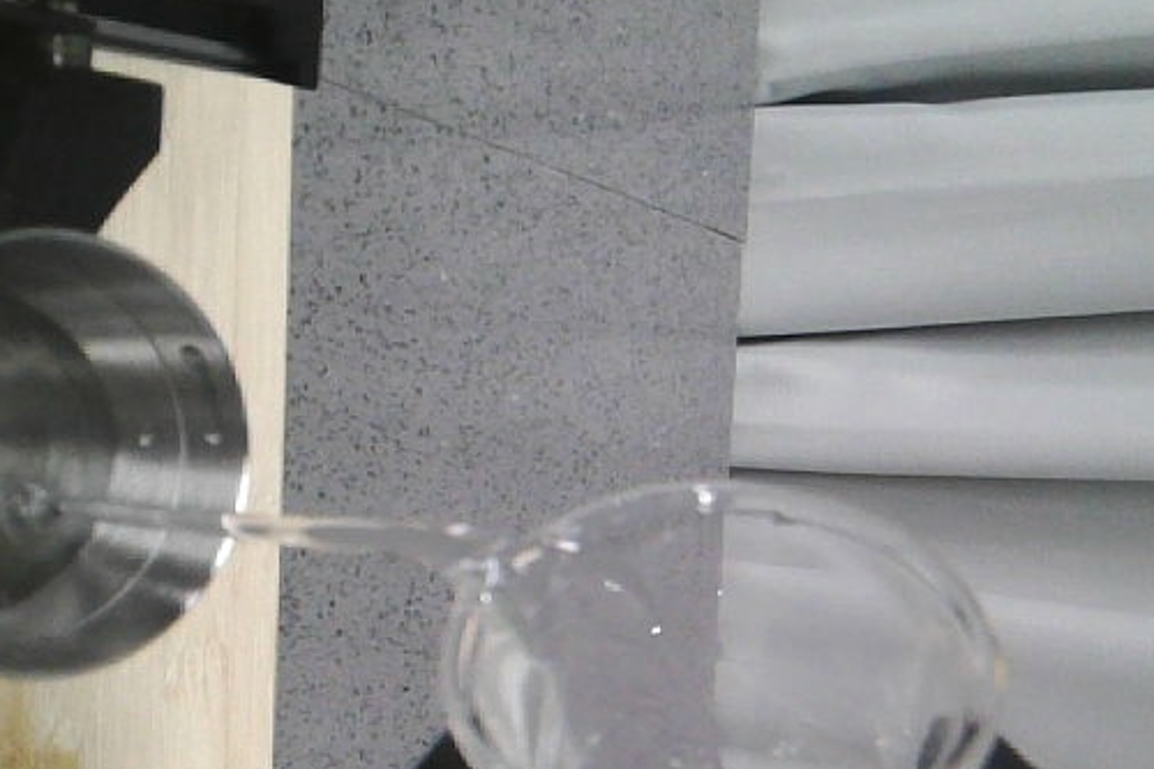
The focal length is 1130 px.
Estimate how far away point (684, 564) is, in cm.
12.8
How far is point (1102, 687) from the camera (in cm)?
51.7
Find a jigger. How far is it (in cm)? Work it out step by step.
Position in the image: (109, 393)
Opposite edges: (113, 245), (113, 659)
Size in the image = 659 − 245 = 414 px
Physical size ≈ 4.6 cm
Distance = focal length × physical size ÷ size in the image = 1130 × 4.6 ÷ 414 = 12.6 cm
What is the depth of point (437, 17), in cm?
37.5
